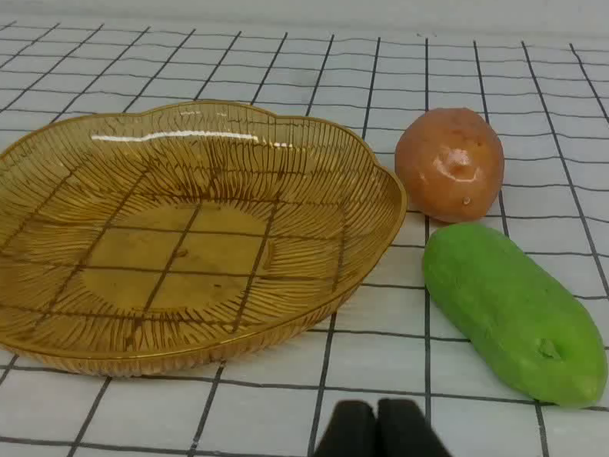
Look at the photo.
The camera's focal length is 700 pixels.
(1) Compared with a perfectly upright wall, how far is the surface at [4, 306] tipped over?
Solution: 69 deg
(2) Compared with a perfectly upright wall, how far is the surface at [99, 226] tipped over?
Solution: 88 deg
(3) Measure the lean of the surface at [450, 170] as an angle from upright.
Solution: 34 deg
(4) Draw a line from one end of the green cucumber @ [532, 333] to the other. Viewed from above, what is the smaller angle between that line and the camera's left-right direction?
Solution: 69 deg
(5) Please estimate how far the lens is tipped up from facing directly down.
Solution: 58 deg
